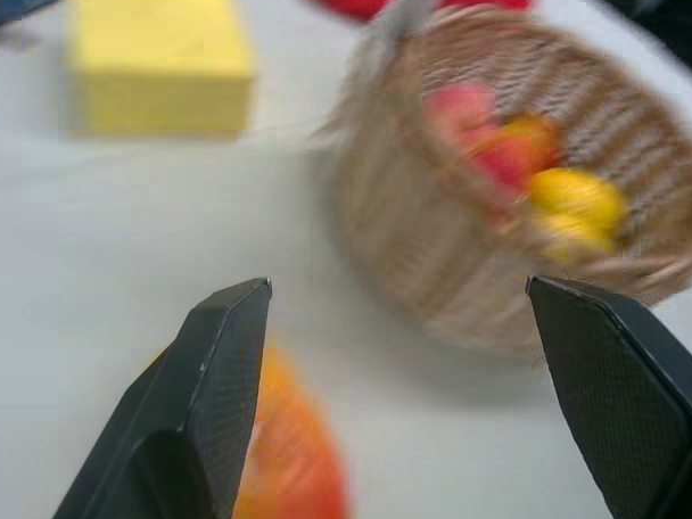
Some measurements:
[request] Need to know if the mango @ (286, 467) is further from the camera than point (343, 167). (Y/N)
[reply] N
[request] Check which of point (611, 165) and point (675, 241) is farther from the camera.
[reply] Point (611, 165)
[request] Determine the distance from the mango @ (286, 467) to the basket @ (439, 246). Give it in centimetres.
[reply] 11.5 cm
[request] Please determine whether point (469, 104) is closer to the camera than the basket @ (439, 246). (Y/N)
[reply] N
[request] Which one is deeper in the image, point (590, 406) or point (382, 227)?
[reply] Point (382, 227)
